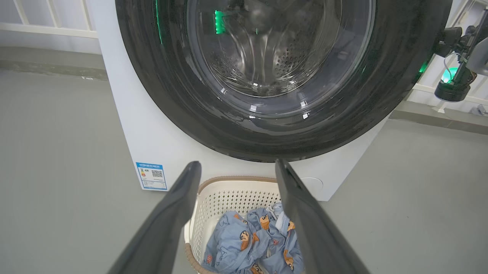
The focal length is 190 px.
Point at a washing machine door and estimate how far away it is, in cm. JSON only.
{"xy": [190, 95], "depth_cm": 33.4}
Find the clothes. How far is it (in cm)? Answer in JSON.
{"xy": [251, 243], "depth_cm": 41.4}
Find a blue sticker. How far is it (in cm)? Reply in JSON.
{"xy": [151, 176], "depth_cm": 48.1}
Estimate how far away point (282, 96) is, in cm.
39.7
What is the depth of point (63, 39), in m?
1.06
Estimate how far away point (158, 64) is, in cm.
29.7
